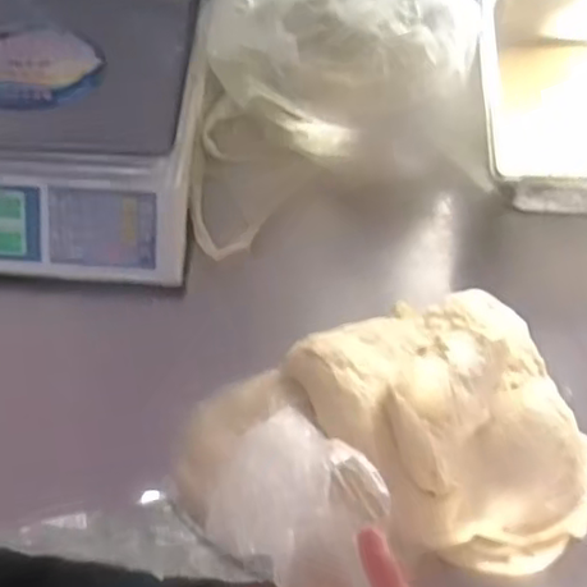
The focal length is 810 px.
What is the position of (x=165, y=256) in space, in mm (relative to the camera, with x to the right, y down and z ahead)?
(-127, -37, 797)

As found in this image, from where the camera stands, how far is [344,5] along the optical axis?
29.74 inches

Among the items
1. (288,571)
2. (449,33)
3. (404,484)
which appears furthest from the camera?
(449,33)

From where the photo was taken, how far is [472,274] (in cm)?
91.0

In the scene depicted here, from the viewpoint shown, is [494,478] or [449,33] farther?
[449,33]

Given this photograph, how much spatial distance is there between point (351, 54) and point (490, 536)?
17.57 inches

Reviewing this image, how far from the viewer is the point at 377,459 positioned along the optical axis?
630 millimetres

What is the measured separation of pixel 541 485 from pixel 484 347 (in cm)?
11.7

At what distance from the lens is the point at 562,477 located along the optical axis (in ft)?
2.161

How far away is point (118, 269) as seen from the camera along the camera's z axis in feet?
2.654

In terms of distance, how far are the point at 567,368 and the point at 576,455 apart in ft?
0.582

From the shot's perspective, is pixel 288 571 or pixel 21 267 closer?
pixel 288 571

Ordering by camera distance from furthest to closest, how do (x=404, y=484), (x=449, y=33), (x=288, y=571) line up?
(x=449, y=33), (x=404, y=484), (x=288, y=571)

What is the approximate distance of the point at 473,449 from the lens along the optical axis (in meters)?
0.647

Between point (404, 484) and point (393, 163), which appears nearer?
point (404, 484)

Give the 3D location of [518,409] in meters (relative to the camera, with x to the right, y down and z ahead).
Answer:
(0.179, 0.093, 0.655)

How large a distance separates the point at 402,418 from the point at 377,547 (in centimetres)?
26.8

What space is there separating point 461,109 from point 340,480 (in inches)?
17.37

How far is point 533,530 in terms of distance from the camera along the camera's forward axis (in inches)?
25.82

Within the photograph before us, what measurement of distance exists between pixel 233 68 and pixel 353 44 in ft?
0.415

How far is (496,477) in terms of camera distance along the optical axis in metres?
0.648

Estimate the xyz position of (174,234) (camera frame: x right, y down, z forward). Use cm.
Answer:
(-11.8, -5.8, 79.7)

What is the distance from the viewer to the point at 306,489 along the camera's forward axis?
56.3cm
